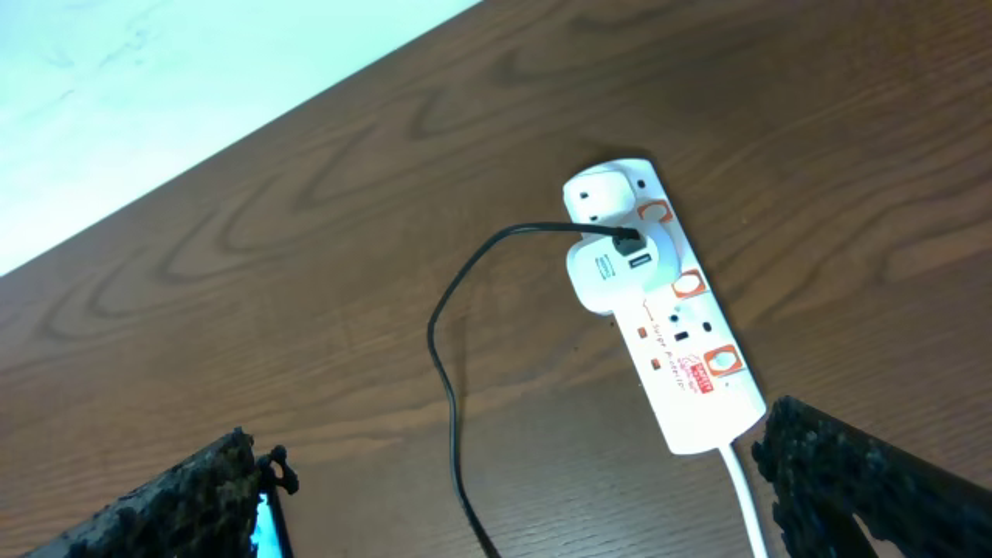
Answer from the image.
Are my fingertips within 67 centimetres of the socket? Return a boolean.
True

